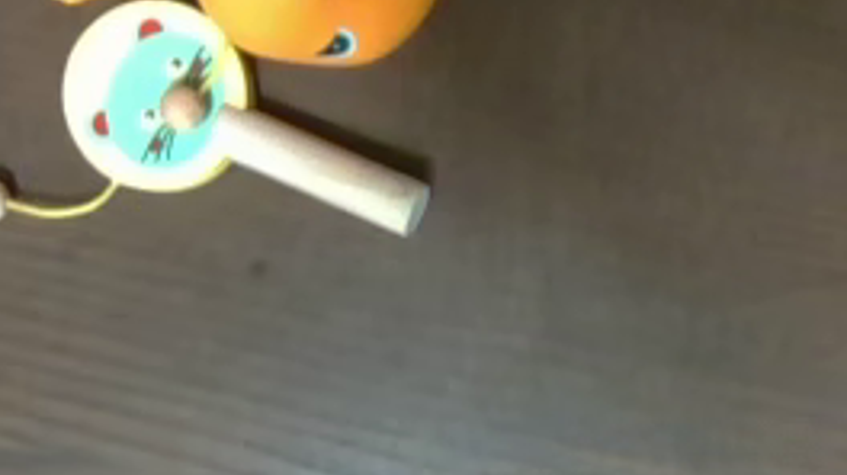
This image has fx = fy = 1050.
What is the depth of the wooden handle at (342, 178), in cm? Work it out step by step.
True span ≈ 5.9 cm
Edge pixels: (216, 124), (422, 213)
Apparent span = √((422 - 216)² + (213 - 124)²) = 224 px
Distance = focal length × true span / apparent span = 1050 × 5.9 / 224 = 27.7 cm
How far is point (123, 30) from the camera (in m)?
0.28
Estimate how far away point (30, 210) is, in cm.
28.6
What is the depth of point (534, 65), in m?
0.29
